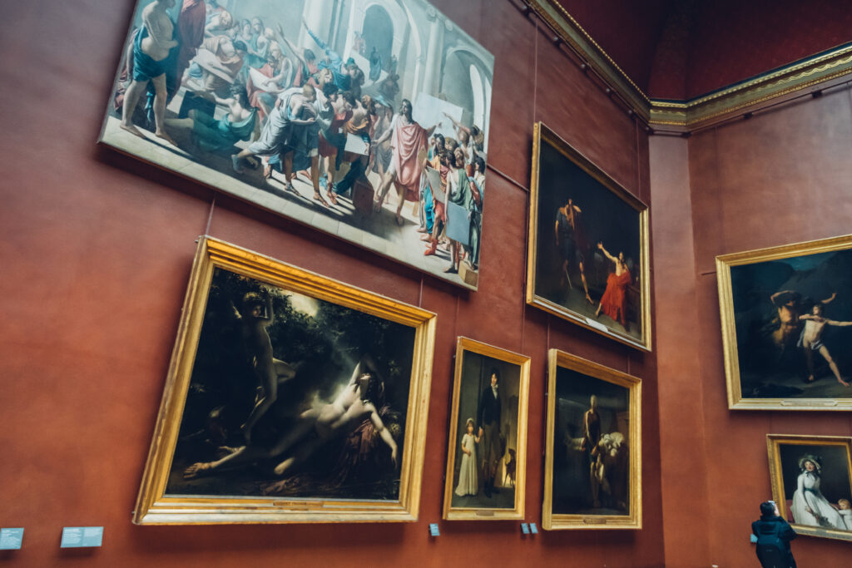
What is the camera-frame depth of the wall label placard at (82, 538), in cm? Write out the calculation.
Edge pixels: (61, 537), (102, 536)
Physical span across the view ≈ 28.1 cm
Span in the image = √((102 − 61)² + (537 − 536)²) = 41 px
Focal length ≈ 630 px
Distance from the camera = focal length × physical span / span in the image = 630 × 28.1 / 41 = 431.8 cm
